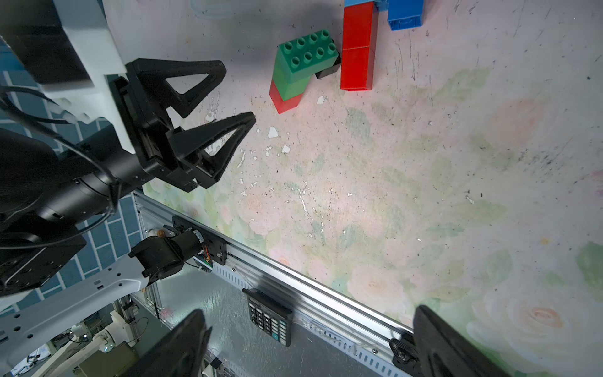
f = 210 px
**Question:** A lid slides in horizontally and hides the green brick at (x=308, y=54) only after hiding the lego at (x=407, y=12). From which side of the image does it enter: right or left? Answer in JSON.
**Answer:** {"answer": "right"}

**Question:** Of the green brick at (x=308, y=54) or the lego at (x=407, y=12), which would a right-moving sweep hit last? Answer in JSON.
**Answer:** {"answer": "the lego"}

